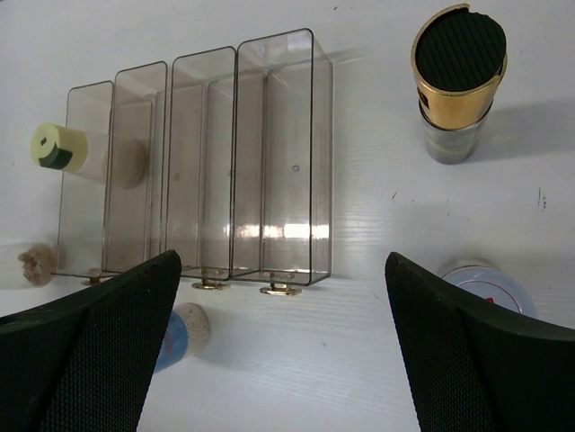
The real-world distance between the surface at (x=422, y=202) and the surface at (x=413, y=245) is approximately 3.9 centimeters.
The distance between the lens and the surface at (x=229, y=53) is 35.5 centimeters.
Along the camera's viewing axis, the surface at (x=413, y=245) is 32.2 centimeters out.
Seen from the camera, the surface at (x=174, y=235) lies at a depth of 42.7 centimeters.
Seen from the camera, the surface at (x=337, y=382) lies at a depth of 34.2 centimeters.
